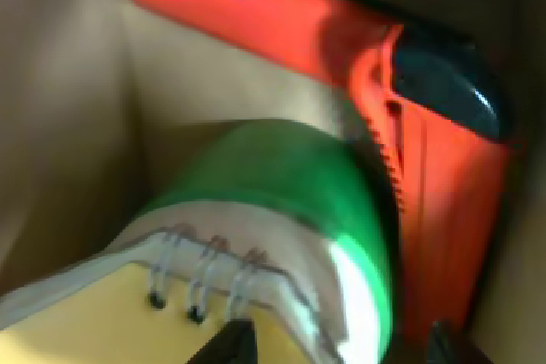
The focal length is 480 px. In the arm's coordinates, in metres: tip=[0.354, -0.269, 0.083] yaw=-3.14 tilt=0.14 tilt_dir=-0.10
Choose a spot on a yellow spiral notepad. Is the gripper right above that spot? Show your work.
Yellow spiral notepad: pixel (97, 354)
Where the gripper would land: (348, 253)
Error right in the image: about -0.052 m
Error up in the image: about -0.010 m
Image right, in the arm's axes = (cos(yaw), sin(yaw)) = (cos(-3.14), sin(-3.14)) = (-1.000, -0.002)
Image up, in the arm's axes = (-sin(yaw), cos(yaw)) = (0.002, -1.000)
Move = error right * image right + error up * image up = -0.052 * (-1.000, -0.002) + (-0.010) * (0.002, -1.000) = (0.052, 0.010) m
New position = tip + move = (0.354, -0.269) + (0.052, 0.010) = (0.406, -0.259) m
Length of the move = sqrt(0.052^2 + 0.010^2) = 0.053 m
Lined up (within 0.02 m)? 0.053 >= 0.02, so no
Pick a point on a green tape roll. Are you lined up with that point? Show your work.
Green tape roll: pixel (304, 182)
Where the gripper would land: (348, 253)
Error right in the image: about -0.015 m
Error up in the image: about 0.010 m
Image right, in the arm's axes = (cos(yaw), sin(yaw)) = (cos(-3.14), sin(-3.14)) = (-1.000, -0.002)
Image up, in the arm's axes = (-sin(yaw), cos(yaw)) = (0.002, -1.000)
Move = error right * image right + error up * image up = -0.015 * (-1.000, -0.002) + 0.010 * (0.002, -1.000) = (0.015, -0.010) m
New position = tip + move = (0.354, -0.269) + (0.015, -0.010) = (0.369, -0.279) m
Length of the move = sqrt(0.015^2 + (-0.010)^2) = 0.018 m
Lined up (within 0.02 m)? 0.018 < 0.02, so yes
